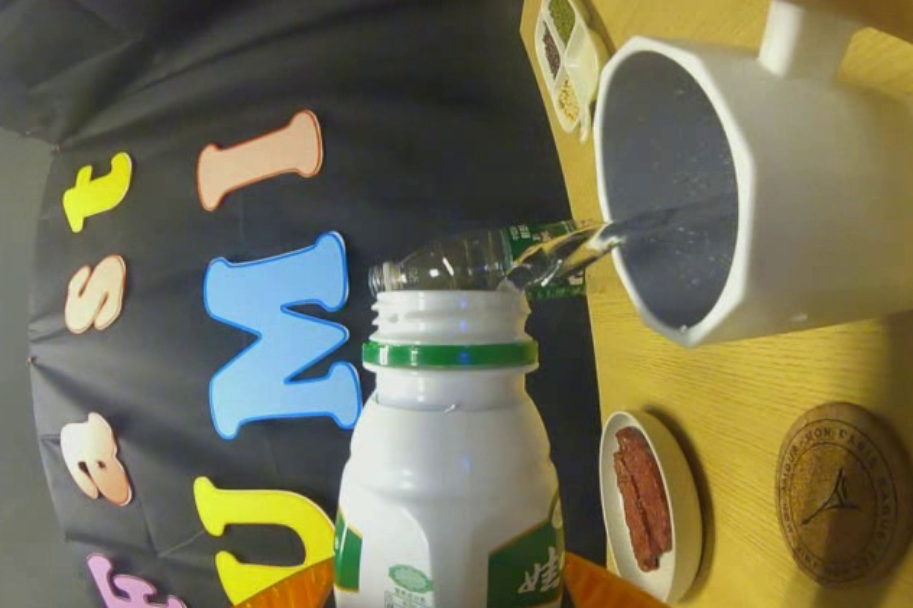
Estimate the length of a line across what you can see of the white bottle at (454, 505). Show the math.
True size ≈ 5.1 cm
Endpoints: (338, 505), (561, 505)
Size in the image = 561 - 338 = 223 px
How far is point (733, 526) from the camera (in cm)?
25.4
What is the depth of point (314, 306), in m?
0.741
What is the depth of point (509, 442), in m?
0.098
